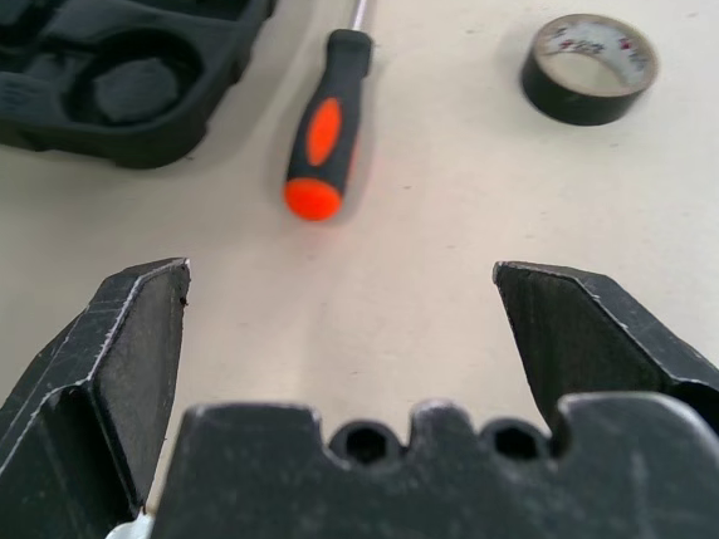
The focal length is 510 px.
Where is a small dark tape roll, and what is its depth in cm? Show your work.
Pixel: (597, 37)
Opposite edges: (530, 48), (643, 92)
Size in the image = √((643 − 530)² + (92 − 48)²) = 121 px
True size ≈ 5.0 cm
Distance = focal length × true size ÷ size in the image = 510 × 5.0 ÷ 121 = 21.1 cm
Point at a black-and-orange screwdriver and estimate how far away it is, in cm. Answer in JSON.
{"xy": [326, 137], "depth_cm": 19.6}
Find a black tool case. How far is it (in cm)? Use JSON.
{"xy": [106, 60], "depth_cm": 21.0}
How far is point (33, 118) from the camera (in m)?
0.186
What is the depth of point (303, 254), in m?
0.191
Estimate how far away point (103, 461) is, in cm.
6.3
